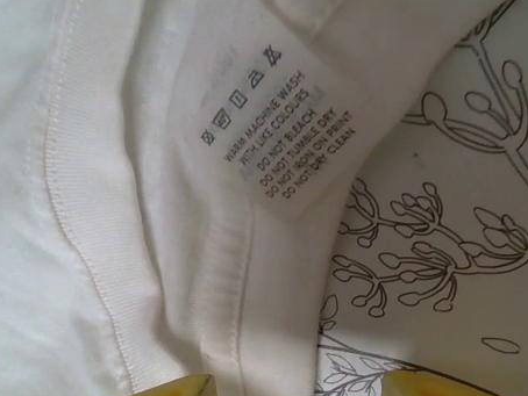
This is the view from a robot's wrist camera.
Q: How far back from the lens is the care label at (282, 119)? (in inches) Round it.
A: That's 3 inches.
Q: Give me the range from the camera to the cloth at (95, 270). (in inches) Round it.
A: Estimated at 5 inches.
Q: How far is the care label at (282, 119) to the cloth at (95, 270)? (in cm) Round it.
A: ~8 centimeters
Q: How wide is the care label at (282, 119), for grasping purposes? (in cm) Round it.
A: Best guess: 3 centimeters.
